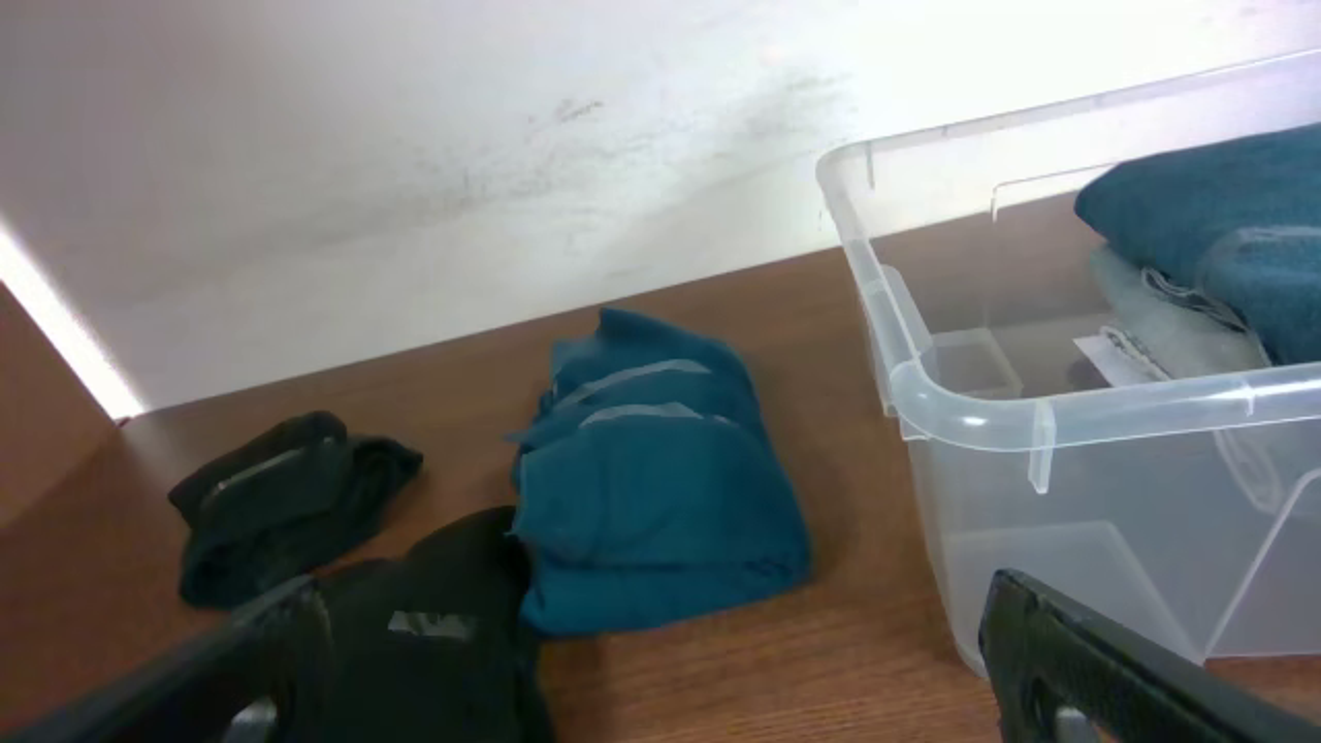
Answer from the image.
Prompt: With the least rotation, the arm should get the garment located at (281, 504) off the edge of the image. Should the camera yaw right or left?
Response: right

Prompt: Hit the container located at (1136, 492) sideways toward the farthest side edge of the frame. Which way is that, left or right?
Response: left

